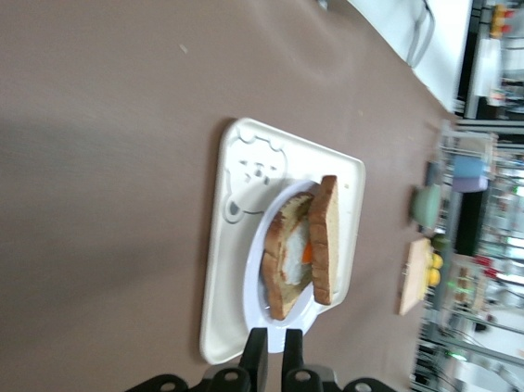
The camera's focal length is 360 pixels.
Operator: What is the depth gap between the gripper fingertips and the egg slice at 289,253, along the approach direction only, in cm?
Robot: 24.5 cm
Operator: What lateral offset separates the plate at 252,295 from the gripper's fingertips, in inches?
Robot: Left by 1.6 in
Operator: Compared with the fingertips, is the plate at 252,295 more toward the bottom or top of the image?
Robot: Top
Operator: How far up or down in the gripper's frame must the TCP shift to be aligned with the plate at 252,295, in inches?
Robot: Down by 1.3 in
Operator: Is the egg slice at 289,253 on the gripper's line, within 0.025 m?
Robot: Yes
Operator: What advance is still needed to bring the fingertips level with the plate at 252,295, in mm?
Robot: 227 mm
